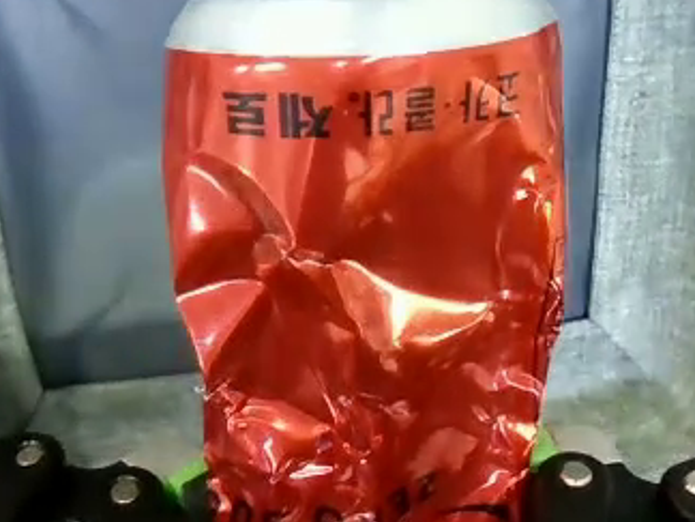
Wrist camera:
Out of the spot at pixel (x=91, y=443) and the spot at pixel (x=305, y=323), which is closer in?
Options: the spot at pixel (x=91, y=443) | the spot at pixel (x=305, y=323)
the spot at pixel (x=305, y=323)
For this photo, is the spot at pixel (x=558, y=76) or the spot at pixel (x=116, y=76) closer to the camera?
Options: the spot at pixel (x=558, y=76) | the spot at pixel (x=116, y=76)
the spot at pixel (x=558, y=76)
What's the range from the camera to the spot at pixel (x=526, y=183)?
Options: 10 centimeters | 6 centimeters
10 centimeters
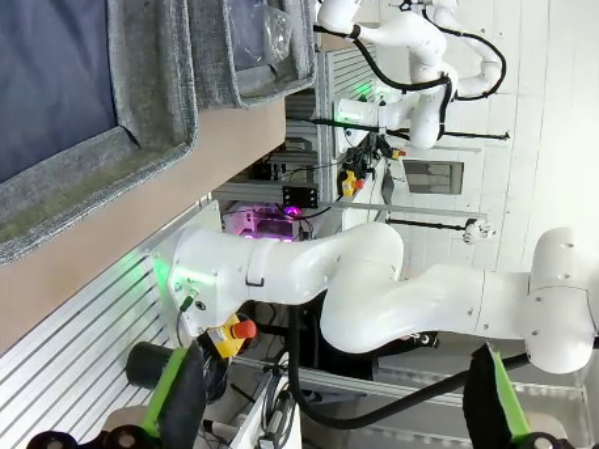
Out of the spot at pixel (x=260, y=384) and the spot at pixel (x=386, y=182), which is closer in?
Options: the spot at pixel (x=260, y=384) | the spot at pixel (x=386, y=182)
the spot at pixel (x=260, y=384)
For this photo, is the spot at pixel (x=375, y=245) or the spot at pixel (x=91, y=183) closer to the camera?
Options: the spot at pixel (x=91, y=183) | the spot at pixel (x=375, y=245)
the spot at pixel (x=91, y=183)
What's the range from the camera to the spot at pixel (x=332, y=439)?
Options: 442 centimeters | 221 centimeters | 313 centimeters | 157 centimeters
313 centimeters
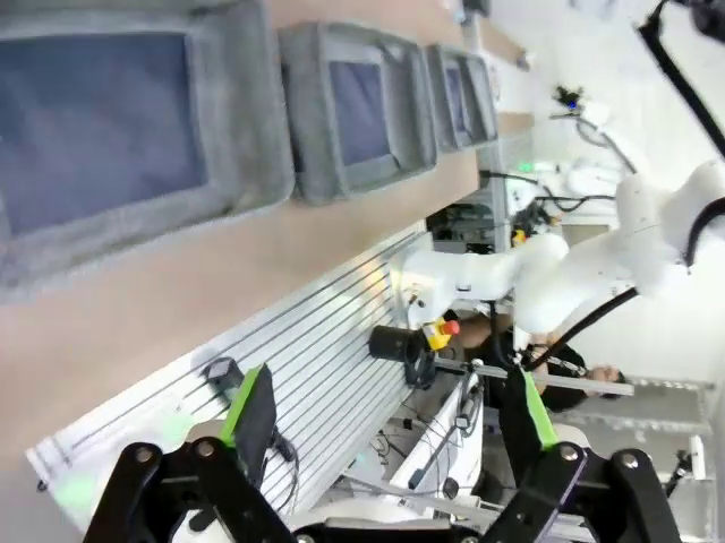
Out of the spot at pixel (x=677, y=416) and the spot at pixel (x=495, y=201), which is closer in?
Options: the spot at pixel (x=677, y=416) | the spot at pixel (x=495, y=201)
the spot at pixel (x=495, y=201)
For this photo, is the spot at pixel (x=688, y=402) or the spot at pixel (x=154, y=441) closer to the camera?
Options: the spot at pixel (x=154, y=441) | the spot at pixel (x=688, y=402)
the spot at pixel (x=154, y=441)
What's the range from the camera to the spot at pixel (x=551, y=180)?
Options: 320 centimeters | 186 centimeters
186 centimeters
